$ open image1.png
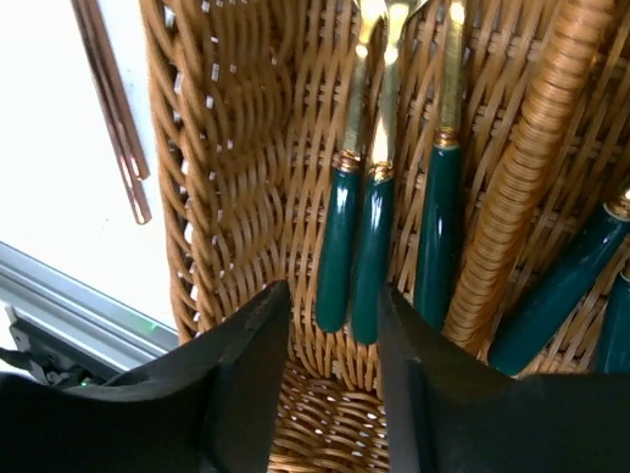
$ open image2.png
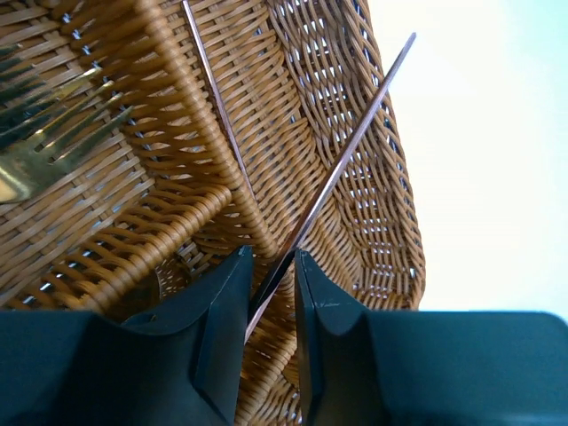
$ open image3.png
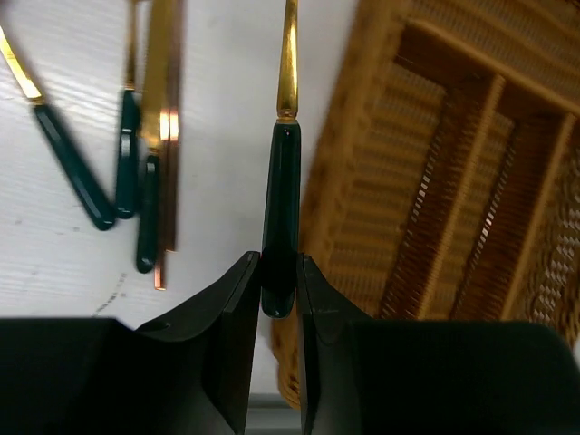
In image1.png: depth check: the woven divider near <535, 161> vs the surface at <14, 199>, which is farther the surface at <14, 199>
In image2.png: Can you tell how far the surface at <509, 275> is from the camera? 551 millimetres
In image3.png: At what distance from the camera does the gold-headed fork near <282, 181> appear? 133 millimetres
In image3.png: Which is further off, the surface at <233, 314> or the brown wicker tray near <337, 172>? the brown wicker tray near <337, 172>
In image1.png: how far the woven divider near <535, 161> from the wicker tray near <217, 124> 97 millimetres
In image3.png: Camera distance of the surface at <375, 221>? 297 millimetres
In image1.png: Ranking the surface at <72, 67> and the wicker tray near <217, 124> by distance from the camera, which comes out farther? the surface at <72, 67>
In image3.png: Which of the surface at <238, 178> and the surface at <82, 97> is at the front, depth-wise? the surface at <82, 97>
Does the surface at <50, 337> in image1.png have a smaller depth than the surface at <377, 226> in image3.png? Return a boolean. false
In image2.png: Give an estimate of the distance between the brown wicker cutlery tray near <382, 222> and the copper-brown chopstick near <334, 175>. 110 millimetres
